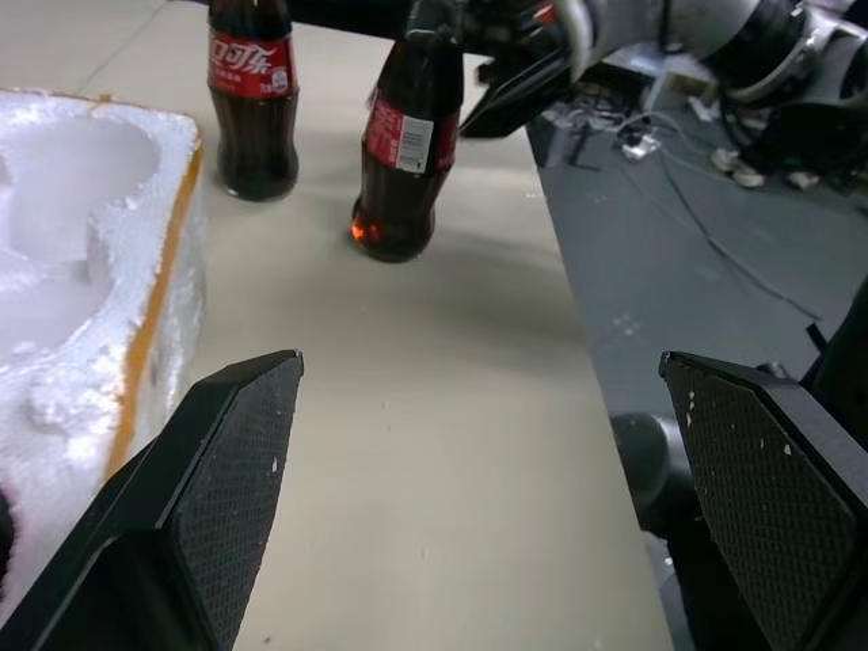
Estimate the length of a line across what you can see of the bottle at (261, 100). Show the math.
Actual size: about 5.1 cm
Opposite edges: (213, 100), (297, 100)
Size in pixels = 297 - 213 = 84 px
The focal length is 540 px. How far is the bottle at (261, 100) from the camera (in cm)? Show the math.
Depth = focal length * actual size / size in pixels = 540 * 5.1 / 84 = 32.8 cm
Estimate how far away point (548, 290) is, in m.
0.367
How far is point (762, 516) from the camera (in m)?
0.072
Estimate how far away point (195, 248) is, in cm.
25.5
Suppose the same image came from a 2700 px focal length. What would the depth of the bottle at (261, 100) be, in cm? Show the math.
Depth = focal length * actual size / size in pixels = 2700 * 5.1 / 84 = 163.9 cm
